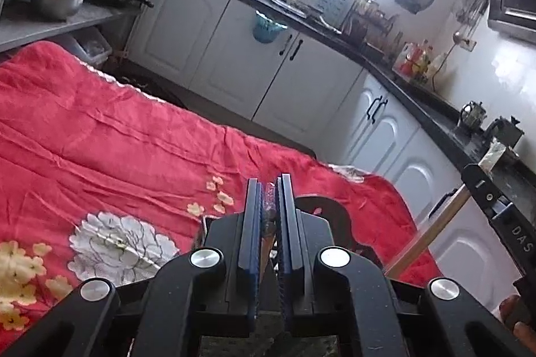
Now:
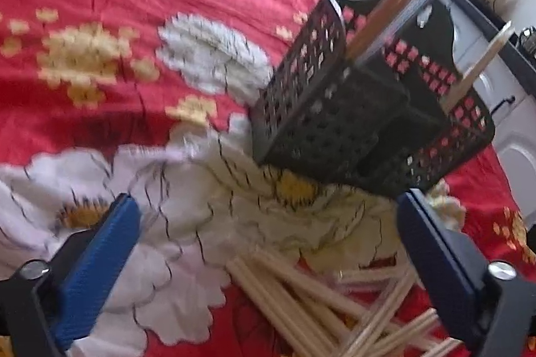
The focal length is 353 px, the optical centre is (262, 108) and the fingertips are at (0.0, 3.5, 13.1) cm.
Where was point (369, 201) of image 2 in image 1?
out of view
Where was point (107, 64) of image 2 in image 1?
[26, 286]
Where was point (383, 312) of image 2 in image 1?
out of view
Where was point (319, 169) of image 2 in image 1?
out of view
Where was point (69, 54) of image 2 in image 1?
out of view
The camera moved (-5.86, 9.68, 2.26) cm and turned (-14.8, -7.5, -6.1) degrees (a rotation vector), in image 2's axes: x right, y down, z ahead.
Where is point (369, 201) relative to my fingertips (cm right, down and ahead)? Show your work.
Match in image 1: out of view, so can't triangulate
Depth ≈ 26.9 cm
Right of the camera ≈ 8.6 cm
Down from the camera ≈ 7.5 cm
From the fingertips = (right, down, depth) - fingertips = (8.6, 7.5, 26.9) - (0.0, 3.5, 13.1) = (8.6, 4.0, 13.8) cm
Is that point where the fingertips would close? no
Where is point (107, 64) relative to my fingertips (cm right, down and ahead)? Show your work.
Match in image 1: (26, 286)
Lens distortion: too large to triangulate
Depth ≈ 24.3 cm
Right of the camera ≈ -11.5 cm
Down from the camera ≈ -3.2 cm
From the fingertips = (right, down, depth) - fingertips = (-11.5, -3.2, 24.3) - (0.0, 3.5, 13.1) = (-11.5, -6.7, 11.2) cm
Is that point where the fingertips would close? no
